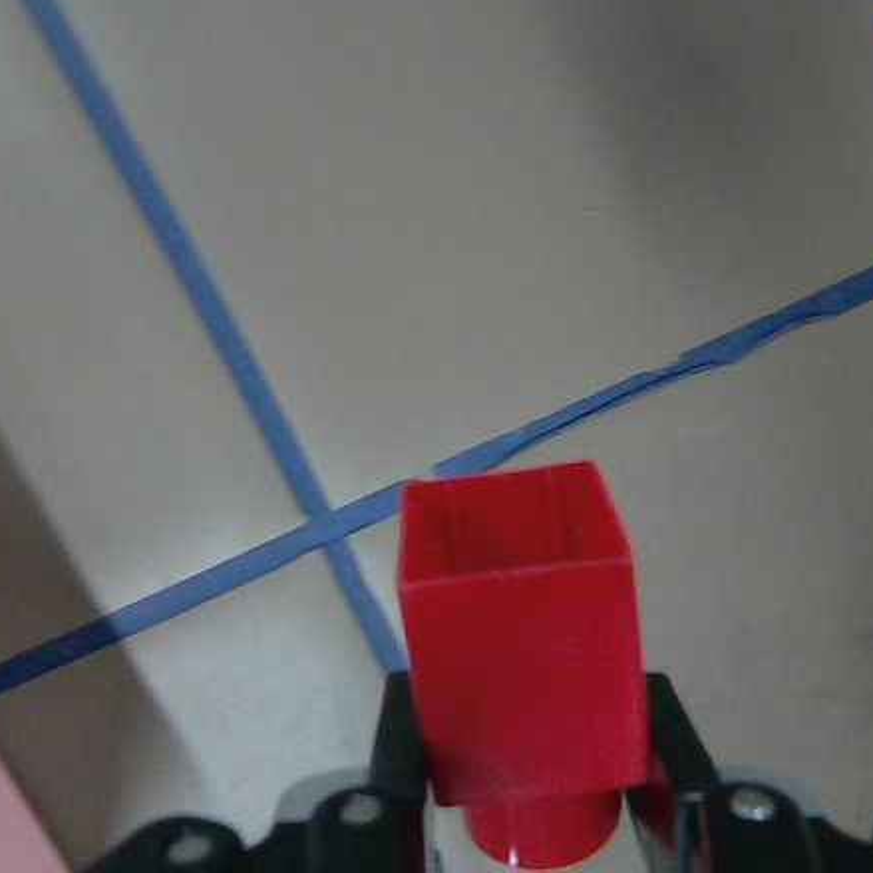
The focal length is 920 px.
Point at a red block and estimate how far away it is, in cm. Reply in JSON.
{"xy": [523, 748], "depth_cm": 12.6}
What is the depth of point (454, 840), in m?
0.326
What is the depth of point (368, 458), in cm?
30.5
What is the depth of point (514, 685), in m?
0.123
